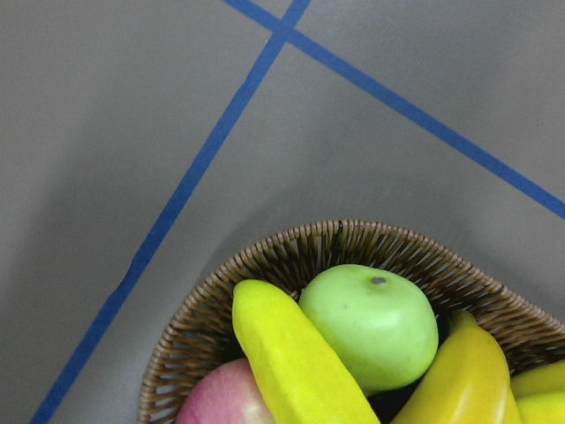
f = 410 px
(1) Report the depth value at the spot at pixel (245, 320). Use cm. Number only.
Solution: 19.6
(2) depth of the basket at (290, 242)
Use cm. Number only.
Solution: 23.2
(3) the depth at the spot at pixel (477, 318)? Use cm. Number only.
Solution: 25.5
(4) Given the spot at pixel (207, 380) and the spot at pixel (215, 121), return the one farther from the camera.
Solution: spot at pixel (215, 121)
